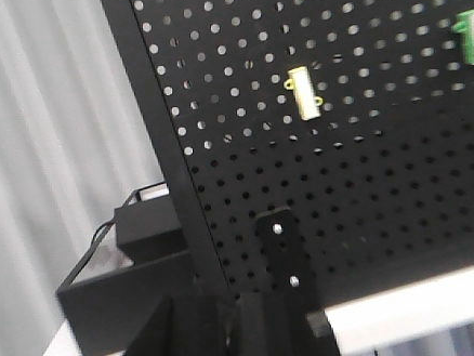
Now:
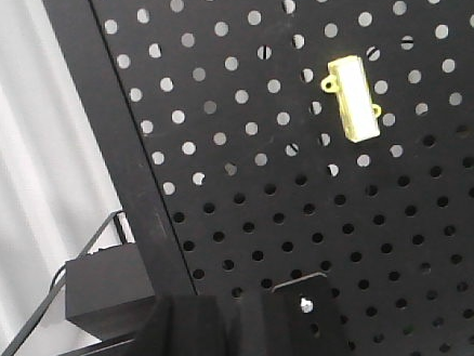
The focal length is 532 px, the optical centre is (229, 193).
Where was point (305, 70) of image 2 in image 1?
[274, 75]
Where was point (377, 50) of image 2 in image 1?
[318, 62]
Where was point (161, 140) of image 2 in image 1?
[184, 119]
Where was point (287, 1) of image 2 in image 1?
[262, 33]
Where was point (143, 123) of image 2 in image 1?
[172, 109]
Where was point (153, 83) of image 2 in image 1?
[179, 84]
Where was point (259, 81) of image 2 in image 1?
[245, 82]
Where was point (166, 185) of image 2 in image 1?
[187, 149]
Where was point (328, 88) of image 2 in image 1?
[288, 86]
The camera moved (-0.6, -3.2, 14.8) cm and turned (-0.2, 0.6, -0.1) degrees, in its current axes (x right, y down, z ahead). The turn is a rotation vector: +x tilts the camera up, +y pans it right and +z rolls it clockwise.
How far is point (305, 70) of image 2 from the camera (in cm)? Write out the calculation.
In image 1: (274, 75)
Lens distortion: small
Without the rotation = (274, 75) rotated by (0.2, -0.6, 0.1) degrees = (269, 73)
Disparity in x = 269 - 305 = -36 px
Pixels from centre = 269 - 229 = 40 px
Depth = (focal length * move right - pixels from centre * move ahead) / disparity = (532 * (-0.6) - 40 * 14.8) / (-36) = (-319.2 - 592) / (-36) = -911.2 / (-36) = 25.3 cm
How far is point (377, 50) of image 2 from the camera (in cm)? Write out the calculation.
In image 1: (318, 62)
Lens distortion: small
Without the rotation = (318, 62) rotated by (0.2, -0.6, 0.1) degrees = (313, 60)
Disparity in x = 313 - 377 = -64 px
Pixels from centre = 313 - 229 = 84 px
Depth = (focal length * move right - pixels from centre * move ahead) / disparity = (532 * (-0.6) - 84 * 14.8) / (-64) = (-319.2 - 1243.2) / (-64) = -1562.4 / (-64) = 24.4 cm
